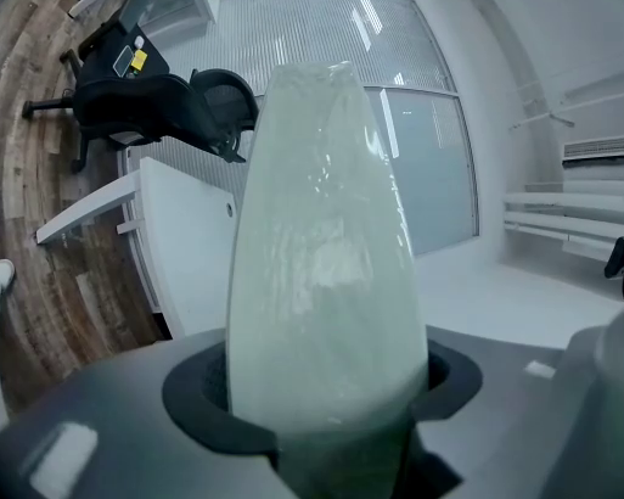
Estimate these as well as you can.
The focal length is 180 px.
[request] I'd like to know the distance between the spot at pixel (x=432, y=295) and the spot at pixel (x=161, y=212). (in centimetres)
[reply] Approximately 136.5 centimeters.
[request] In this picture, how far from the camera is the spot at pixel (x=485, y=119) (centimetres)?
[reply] Depth: 87.7 centimeters.
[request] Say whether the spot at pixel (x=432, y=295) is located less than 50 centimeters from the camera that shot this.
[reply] no
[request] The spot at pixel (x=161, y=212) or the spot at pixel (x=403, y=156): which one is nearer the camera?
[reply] The spot at pixel (x=161, y=212), it seems.
